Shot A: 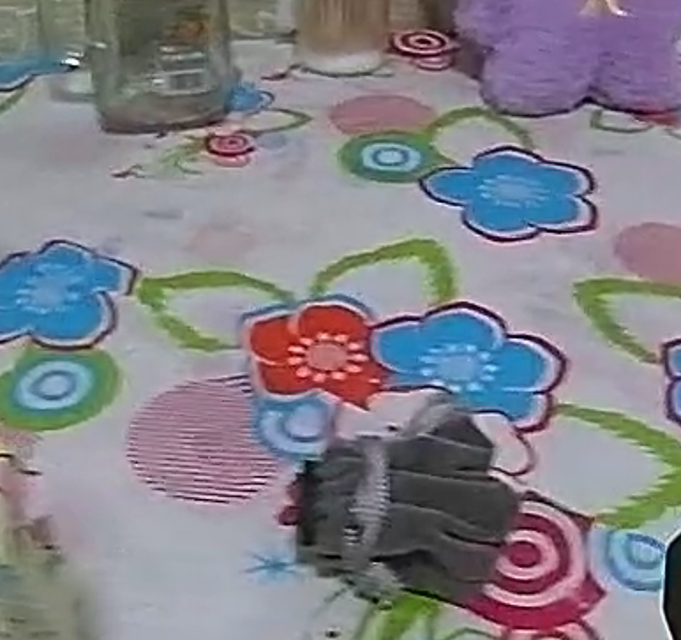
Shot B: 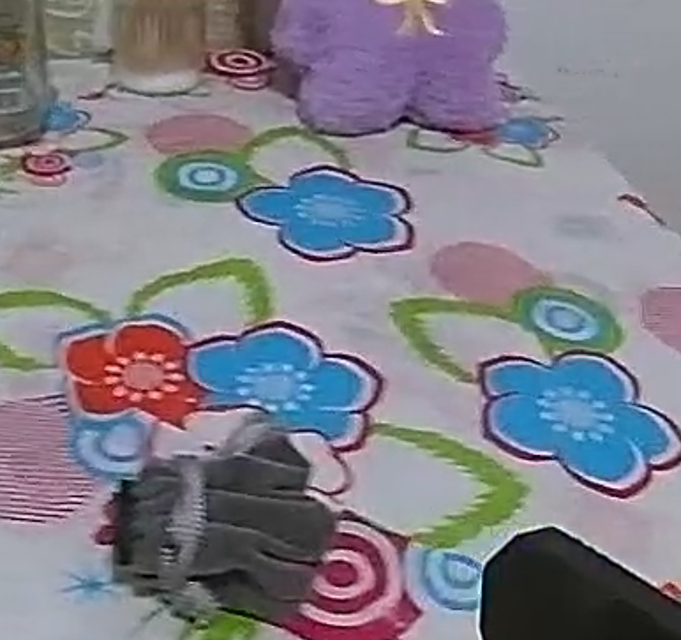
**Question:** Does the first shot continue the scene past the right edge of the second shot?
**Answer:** no

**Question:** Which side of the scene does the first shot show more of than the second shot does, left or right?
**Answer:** left

